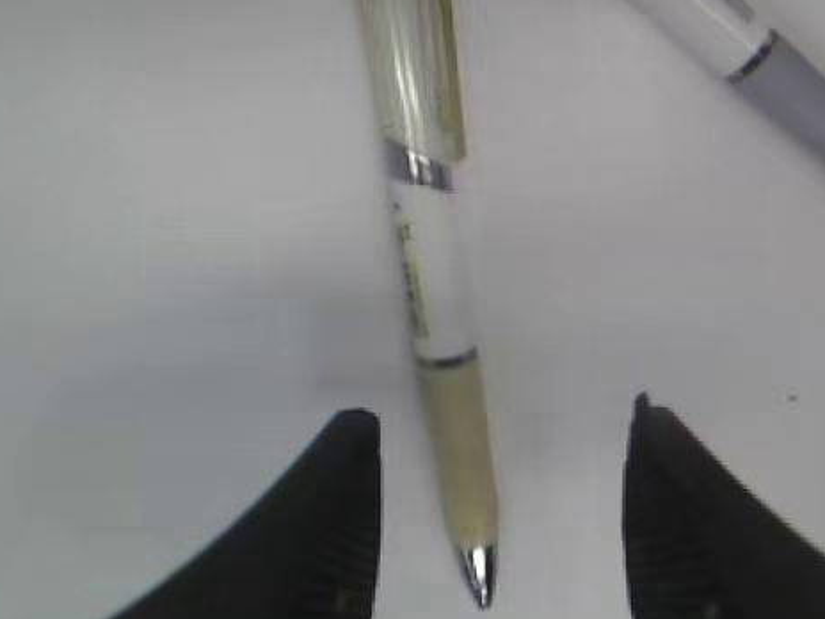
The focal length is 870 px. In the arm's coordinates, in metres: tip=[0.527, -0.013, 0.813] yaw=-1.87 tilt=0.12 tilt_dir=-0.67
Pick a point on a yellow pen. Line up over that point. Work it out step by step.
Yellow pen: at (425, 244)
Spot straight below the gripper: (488, 338)
Gap right in the picture ~ -0.012 m
Gap up in the picture ~ 0.021 m
Picture right, in the arm's axes = (cos(yaw), sin(yaw)) = (cos(-1.87), sin(-1.87)) = (-0.295, -0.956)
Picture up, in the arm's axes = (-sin(yaw), cos(yaw)) = (0.956, -0.295)
Move = gap right * picture right + gap up * picture up = -0.012 * (-0.295, -0.956) + 0.021 * (0.956, -0.295) = (0.024, 0.005) m
Target = tip + move = (0.527, -0.013) + (0.024, 0.005) = (0.551, -0.008) m
Distance to move = sqrt(0.024**2 + 0.005**2) = 0.025 m
Already lined up (within 0.02 m)? 0.025 >= 0.02, so no
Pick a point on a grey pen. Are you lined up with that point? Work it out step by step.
Grey pen: at (719, 22)
Spot straight below the gripper: (488, 338)
Gap right in the picture ~ 0.039 m
Gap up in the picture ~ 0.060 m
Picture right, in the arm's axes = (cos(yaw), sin(yaw)) = (cos(-1.87), sin(-1.87)) = (-0.295, -0.956)
Picture up, in the arm's axes = (-sin(yaw), cos(yaw)) = (0.956, -0.295)
Move = gap right * picture right + gap up * picture up = 0.039 * (-0.295, -0.956) + 0.060 * (0.956, -0.295) = (0.046, -0.055) m
Target = tip + move = (0.527, -0.013) + (0.046, -0.055) = (0.573, -0.068) m
Distance to move = sqrt(0.046**2 + (-0.055)**2) = 0.072 m
Lined up (within 0.02 m)? 0.072 >= 0.02, so no
